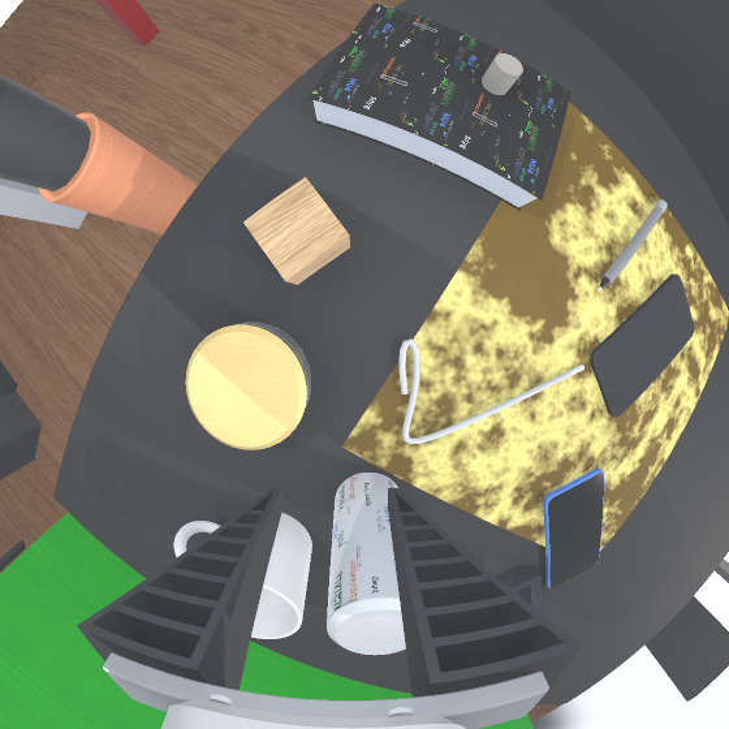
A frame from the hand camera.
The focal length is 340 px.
the phone near x=573, y=527 offset from fingertips - Right by 230 millimeters / down by 132 millimeters / forward by 105 millimeters.
hand move to the point at x=111, y=366 - Left by 201 millimeters / up by 38 millimeters / forward by 108 millimeters.
gripper aim correction toward the mug - Left by 44 millimeters / down by 94 millimeters.
tool tip to the book along axis - 77 millimeters.
